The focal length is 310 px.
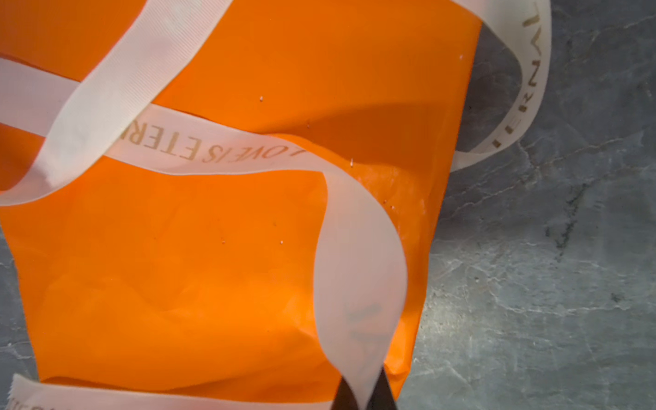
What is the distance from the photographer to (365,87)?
0.357 feet

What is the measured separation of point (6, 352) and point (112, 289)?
0.507 feet

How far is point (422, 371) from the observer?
0.160 meters

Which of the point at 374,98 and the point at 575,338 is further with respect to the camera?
the point at 575,338

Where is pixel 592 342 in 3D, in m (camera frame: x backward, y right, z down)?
(-0.136, 0.127, 0.062)

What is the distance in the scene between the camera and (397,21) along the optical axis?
0.101 meters

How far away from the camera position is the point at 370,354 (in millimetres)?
83

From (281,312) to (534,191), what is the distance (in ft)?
0.401

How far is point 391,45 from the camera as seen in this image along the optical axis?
4.07 inches

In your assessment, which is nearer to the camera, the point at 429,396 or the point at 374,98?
the point at 374,98

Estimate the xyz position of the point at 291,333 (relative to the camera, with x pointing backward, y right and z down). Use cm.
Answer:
(-13.3, -1.4, 5.0)

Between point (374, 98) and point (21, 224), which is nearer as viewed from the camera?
point (374, 98)

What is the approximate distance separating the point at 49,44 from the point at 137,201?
68 mm

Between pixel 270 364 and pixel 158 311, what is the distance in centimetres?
5.2

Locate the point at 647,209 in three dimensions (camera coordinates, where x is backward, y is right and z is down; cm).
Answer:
(-12.1, 14.0, 0.2)

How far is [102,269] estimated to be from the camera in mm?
145

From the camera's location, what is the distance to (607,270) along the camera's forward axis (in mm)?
130

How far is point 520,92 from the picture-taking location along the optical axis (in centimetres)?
12.6

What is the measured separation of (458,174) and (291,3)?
0.095m

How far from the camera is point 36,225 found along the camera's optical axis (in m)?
0.148

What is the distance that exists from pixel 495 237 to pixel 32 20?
21.4 cm
